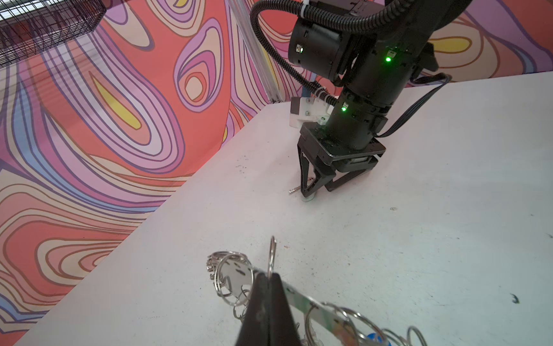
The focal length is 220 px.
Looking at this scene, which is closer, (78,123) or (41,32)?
(41,32)

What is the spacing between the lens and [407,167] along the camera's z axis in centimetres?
33.4

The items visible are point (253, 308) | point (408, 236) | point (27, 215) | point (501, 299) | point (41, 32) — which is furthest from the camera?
point (27, 215)

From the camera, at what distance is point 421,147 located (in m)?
0.351

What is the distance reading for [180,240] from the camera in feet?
1.416

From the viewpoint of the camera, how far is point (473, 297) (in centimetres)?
20.4

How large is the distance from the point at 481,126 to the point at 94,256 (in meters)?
0.824

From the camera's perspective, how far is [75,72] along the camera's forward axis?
455 millimetres

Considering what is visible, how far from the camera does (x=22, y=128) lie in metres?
0.413

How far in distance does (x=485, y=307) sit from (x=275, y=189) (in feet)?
0.985

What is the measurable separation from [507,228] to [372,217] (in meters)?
0.124

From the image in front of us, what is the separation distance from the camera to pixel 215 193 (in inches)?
19.99

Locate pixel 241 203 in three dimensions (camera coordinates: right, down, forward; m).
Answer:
(-0.072, 0.057, 0.437)

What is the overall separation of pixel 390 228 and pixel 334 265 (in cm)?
8.2

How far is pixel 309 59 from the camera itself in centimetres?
23.0

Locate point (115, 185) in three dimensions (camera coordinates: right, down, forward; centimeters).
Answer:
(-41.6, 2.9, 53.8)

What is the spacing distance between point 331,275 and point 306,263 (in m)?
0.035

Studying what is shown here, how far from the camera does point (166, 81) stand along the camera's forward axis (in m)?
0.585

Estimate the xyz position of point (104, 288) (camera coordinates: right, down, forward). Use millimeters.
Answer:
(-342, 215, 421)

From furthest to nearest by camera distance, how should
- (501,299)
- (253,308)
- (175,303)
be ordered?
(175,303), (501,299), (253,308)

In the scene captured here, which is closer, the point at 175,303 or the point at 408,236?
the point at 408,236

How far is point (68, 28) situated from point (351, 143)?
585mm

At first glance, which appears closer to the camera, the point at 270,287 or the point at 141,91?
the point at 270,287
